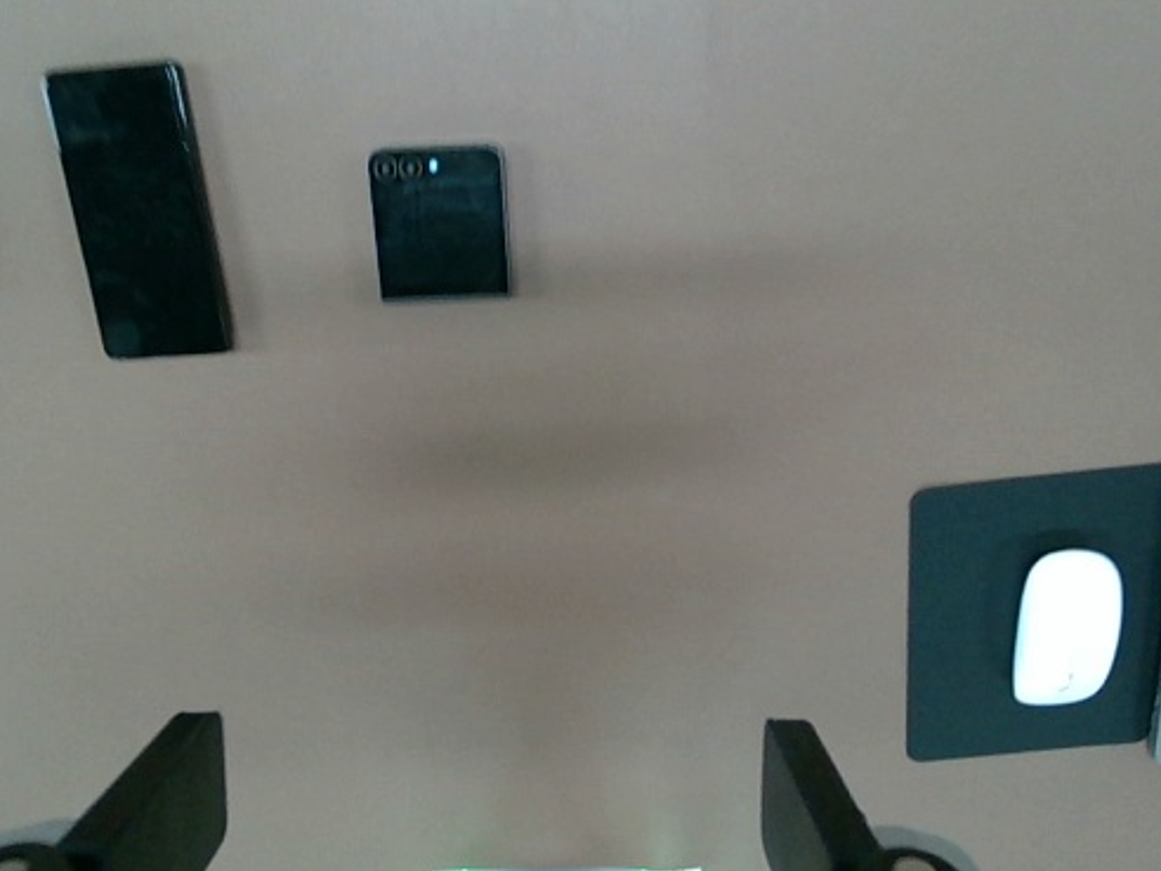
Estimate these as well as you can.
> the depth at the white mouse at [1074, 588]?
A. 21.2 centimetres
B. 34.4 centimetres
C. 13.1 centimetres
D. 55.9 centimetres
D. 55.9 centimetres
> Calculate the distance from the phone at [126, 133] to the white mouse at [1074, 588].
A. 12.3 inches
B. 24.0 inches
B. 24.0 inches
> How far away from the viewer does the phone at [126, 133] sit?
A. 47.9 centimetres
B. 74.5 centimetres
A. 47.9 centimetres
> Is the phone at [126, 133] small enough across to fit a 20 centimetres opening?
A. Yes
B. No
A. Yes
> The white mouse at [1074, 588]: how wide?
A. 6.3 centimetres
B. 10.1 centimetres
A. 6.3 centimetres
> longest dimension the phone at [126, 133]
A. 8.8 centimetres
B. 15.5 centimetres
B. 15.5 centimetres
